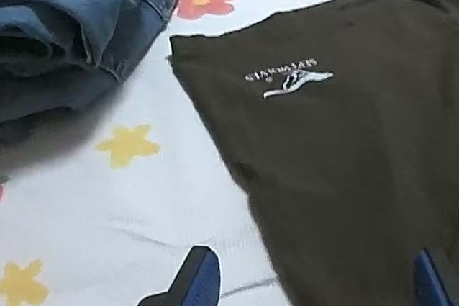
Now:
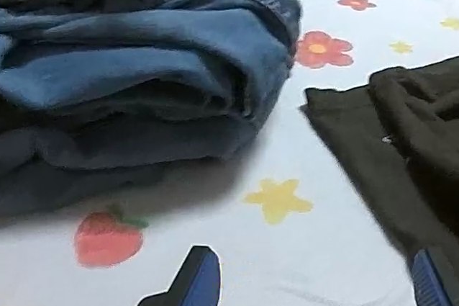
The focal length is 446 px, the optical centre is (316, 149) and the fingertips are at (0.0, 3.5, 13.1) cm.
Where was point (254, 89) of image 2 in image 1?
[90, 35]
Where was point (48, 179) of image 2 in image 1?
out of view
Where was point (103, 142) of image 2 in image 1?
out of view
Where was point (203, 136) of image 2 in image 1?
[54, 87]
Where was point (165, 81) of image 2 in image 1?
[5, 36]
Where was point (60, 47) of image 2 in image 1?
out of view
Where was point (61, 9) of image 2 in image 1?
out of view
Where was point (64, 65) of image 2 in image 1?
out of view
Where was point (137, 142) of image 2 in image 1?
[0, 101]
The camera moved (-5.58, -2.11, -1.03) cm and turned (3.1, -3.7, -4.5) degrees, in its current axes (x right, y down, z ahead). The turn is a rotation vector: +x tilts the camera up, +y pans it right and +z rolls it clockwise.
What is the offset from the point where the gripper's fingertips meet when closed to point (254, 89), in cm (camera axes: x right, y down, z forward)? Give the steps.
In image 1: (90, 35)
Lens distortion: too large to triangulate
Depth ≈ 18.7 cm
Right of the camera = (x − centre x) × depth / focal length = (254 − 316) × 18.7 / 446 = -2.6 cm
Down from the camera = (y − centre y) × depth / focal length = (89 − 149) × 18.7 / 446 = -2.5 cm
From the fingertips = (right, down, depth) − fingertips = (-2.6, -2.5, 18.7) − (0.0, 3.5, 13.1) = (-2.6, -6.0, 5.6) cm
Between the fingers? no
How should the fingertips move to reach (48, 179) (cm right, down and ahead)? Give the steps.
In image 1: out of view, so can't triangulate
Depth ≈ 18.3 cm
Right of the camera ≈ -12.6 cm
Down from the camera ≈ 1.4 cm
From the fingertips = (right, down, depth) − fingertips = (-12.6, 1.4, 18.3) − (0.0, 3.5, 13.1) = (-12.6, -2.1, 5.2) cm
Between the fingers? no
